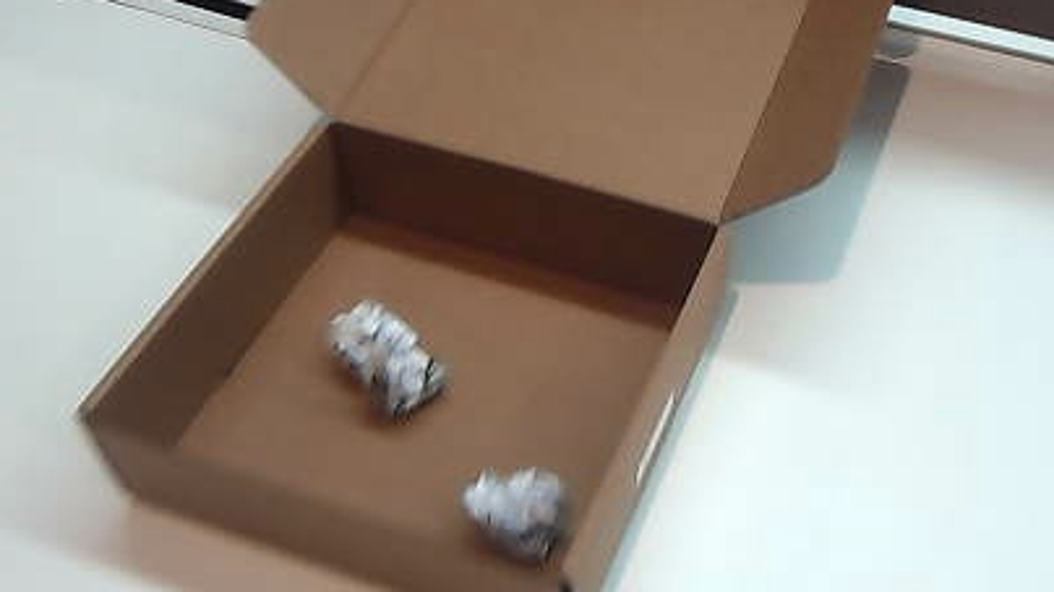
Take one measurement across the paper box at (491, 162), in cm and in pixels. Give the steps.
True size ≈ 22.5 cm
Edges: (290, 75), (723, 262)
Size in pixels = √((723 − 290)² + (262 − 75)²) = 472 px
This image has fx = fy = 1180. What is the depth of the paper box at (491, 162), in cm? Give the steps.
Distance = focal length × true size / size in pixels = 1180 × 22.5 / 472 = 56.2 cm
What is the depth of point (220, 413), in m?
0.526
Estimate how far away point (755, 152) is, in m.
0.534
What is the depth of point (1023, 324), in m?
0.556
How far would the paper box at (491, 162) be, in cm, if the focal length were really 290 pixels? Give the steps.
Distance = focal length × true size / size in pixels = 290 × 22.5 / 472 = 13.8 cm
